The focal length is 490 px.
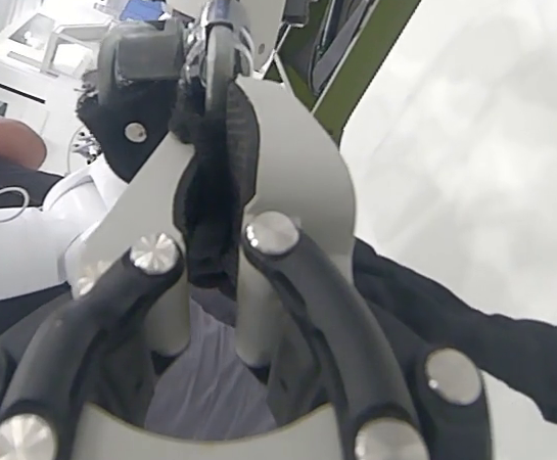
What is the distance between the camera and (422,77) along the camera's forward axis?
0.483 metres

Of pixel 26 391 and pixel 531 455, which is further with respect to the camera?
pixel 531 455

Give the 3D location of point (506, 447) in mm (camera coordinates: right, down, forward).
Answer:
(128, 120, 318)

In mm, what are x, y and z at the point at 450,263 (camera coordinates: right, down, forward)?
(127, 23, 395)

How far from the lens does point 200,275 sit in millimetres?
140

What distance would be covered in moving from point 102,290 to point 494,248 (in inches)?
12.97

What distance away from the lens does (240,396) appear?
0.785 meters

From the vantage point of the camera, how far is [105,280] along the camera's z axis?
8.4cm

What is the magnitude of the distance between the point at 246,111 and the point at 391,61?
1.549 ft

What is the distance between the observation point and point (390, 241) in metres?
0.466

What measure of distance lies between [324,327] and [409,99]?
45.5 centimetres

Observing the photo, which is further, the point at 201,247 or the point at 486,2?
the point at 486,2

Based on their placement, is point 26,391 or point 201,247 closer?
point 26,391

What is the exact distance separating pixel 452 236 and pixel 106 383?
14.06 inches

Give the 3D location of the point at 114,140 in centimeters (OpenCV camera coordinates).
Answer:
(-6.5, -3.5, 18.8)

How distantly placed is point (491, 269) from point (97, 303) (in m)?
0.328

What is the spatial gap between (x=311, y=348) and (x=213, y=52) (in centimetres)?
9.4

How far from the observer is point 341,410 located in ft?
0.235

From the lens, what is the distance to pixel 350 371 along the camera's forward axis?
7.4 cm

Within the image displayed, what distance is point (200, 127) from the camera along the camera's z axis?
127mm

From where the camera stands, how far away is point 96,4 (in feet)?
20.568

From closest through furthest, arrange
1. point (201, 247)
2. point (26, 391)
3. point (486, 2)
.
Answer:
point (26, 391)
point (201, 247)
point (486, 2)

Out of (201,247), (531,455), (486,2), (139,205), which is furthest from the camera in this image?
(486,2)
